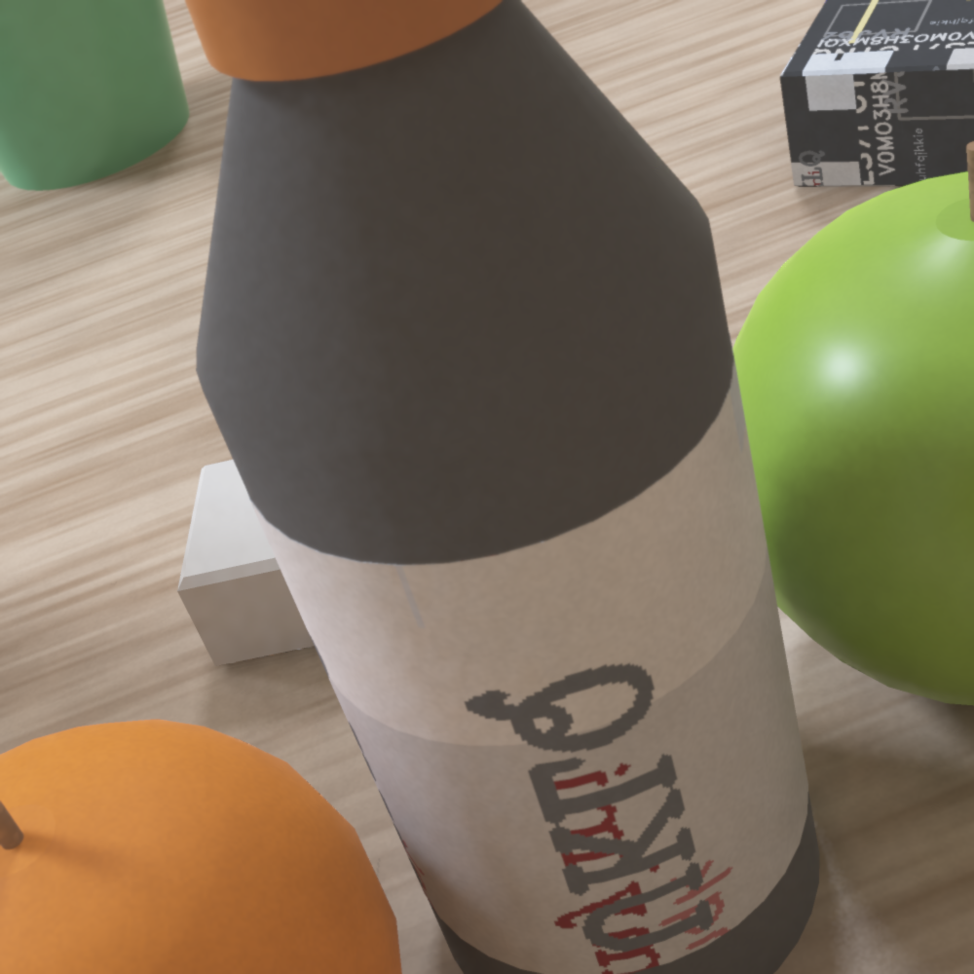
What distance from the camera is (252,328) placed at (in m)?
0.137

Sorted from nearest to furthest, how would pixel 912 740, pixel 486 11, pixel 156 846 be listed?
pixel 486 11
pixel 156 846
pixel 912 740

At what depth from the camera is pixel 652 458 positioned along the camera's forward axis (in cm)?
14.1

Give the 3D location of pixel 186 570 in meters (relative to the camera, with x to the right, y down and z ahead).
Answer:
(-0.052, 0.014, 0.255)

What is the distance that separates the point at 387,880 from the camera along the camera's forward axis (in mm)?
220

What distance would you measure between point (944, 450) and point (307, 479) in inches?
3.15

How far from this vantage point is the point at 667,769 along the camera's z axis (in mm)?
162

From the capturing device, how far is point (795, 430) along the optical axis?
190mm

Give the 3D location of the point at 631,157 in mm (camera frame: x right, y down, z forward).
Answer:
(14, -31, 140)

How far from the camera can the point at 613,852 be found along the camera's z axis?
167mm

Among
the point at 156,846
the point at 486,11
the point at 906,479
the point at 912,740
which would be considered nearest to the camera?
the point at 486,11

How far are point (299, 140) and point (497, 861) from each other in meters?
0.086

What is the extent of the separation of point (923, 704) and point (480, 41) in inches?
5.27

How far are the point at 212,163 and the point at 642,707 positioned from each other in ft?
1.077

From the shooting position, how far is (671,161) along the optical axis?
374mm

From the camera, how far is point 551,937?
0.584 ft

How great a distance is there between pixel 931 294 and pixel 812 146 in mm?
168

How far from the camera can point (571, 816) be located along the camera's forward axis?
163 mm

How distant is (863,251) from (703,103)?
0.214 meters

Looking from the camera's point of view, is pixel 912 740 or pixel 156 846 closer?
pixel 156 846

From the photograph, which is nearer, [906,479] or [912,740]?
[906,479]

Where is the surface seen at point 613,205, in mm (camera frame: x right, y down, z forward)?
(11, -26, 135)
